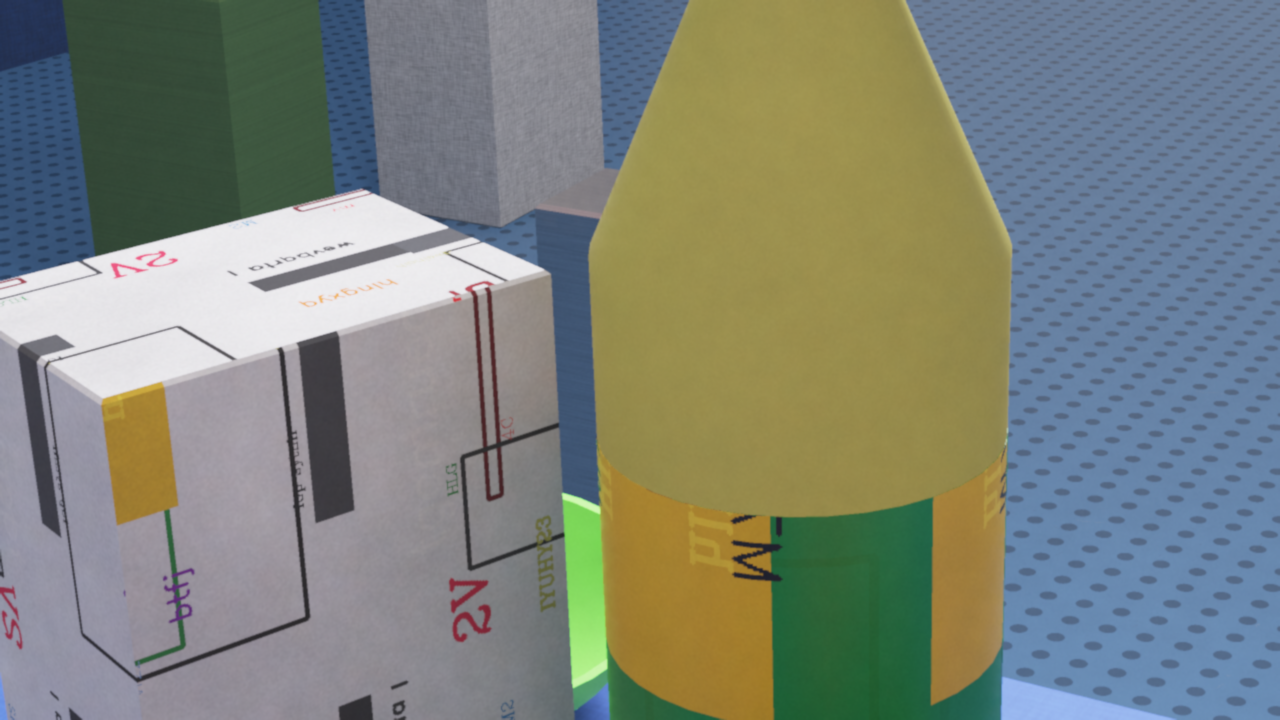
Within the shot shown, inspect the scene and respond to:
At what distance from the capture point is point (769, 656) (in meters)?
0.43

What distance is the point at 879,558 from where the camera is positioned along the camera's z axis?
424 mm

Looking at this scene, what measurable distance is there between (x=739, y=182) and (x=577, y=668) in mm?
276

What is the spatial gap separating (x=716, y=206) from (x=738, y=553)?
6.1 cm

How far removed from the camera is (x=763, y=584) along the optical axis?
1.395 ft

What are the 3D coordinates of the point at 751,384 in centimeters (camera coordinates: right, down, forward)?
(1.9, 0.4, 41.1)

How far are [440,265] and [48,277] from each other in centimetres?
7.3

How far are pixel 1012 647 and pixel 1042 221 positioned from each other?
1198mm

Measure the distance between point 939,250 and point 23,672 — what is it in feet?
0.63

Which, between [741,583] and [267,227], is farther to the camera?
[267,227]

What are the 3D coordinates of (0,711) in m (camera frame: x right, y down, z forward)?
(-0.174, 0.096, 0.665)

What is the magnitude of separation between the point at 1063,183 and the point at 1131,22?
0.91 m

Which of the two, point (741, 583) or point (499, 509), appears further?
point (499, 509)

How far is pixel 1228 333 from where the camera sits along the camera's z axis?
9.683ft

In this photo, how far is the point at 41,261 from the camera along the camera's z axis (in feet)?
10.98

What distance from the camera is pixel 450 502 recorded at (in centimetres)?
44.9

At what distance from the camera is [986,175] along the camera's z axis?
3543 mm

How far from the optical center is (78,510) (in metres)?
0.42

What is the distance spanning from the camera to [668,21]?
4425mm

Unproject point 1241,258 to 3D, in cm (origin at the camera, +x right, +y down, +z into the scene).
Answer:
(78.5, -13.2, 318.8)
